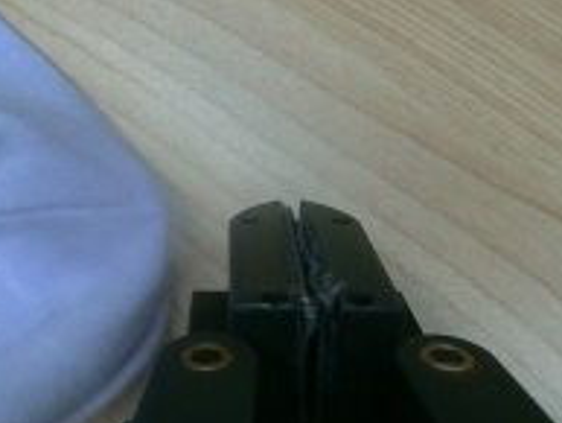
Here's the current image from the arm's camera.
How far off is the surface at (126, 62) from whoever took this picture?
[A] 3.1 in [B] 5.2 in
B

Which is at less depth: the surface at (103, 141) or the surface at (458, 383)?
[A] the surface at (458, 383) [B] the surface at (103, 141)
A

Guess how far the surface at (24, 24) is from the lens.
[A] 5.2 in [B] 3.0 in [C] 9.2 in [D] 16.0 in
A

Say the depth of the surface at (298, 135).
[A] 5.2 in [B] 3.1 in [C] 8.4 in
A

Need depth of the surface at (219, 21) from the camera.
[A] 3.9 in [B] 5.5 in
B

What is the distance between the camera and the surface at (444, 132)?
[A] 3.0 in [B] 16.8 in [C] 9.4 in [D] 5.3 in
D

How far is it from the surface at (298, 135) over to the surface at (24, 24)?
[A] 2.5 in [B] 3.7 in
A

